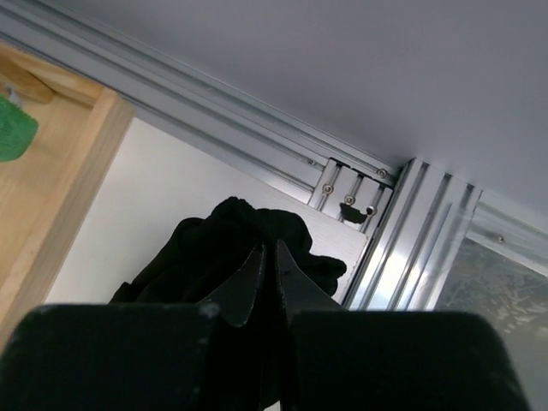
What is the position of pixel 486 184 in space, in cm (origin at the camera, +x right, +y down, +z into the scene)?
(24.6, -2.4, 38.7)

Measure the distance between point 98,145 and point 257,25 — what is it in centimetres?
20.1

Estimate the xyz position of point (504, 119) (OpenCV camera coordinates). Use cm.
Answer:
(19.3, -7.2, 27.9)

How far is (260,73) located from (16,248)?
0.333 metres

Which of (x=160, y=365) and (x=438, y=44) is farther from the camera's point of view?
(x=438, y=44)

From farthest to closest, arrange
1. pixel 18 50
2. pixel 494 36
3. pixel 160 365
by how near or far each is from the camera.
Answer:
pixel 18 50 > pixel 494 36 > pixel 160 365

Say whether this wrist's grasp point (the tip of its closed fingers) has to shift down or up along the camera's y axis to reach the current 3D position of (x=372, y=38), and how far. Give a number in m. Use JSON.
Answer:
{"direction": "up", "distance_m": 0.151}

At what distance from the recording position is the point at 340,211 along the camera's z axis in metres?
0.402

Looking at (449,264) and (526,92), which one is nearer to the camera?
(526,92)

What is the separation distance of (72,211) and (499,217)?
1.573ft

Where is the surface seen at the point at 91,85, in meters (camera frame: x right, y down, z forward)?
(-0.187, -0.122, 0.337)

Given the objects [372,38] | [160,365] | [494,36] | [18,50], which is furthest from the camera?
[18,50]

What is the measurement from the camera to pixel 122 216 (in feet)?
1.229

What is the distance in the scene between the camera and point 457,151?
355mm

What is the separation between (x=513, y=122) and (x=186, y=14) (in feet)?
1.080

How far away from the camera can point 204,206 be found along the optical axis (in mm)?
380

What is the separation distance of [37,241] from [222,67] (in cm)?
28.0

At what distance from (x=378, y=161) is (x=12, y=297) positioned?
16.47 inches

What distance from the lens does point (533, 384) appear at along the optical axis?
0.374 m

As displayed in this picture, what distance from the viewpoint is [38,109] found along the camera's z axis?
1.252ft

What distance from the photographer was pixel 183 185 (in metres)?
0.382

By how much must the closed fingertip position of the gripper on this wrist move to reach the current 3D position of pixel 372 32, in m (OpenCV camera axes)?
(0.079, -0.153, 0.111)

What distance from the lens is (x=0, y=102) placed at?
21.2 centimetres

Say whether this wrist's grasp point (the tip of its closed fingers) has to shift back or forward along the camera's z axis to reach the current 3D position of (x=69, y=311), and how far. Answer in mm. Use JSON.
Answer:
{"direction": "back", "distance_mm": 115}

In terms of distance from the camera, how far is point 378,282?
1.241 feet

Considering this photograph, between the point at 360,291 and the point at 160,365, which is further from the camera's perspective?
the point at 360,291

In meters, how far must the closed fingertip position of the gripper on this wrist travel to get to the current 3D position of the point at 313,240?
0.237
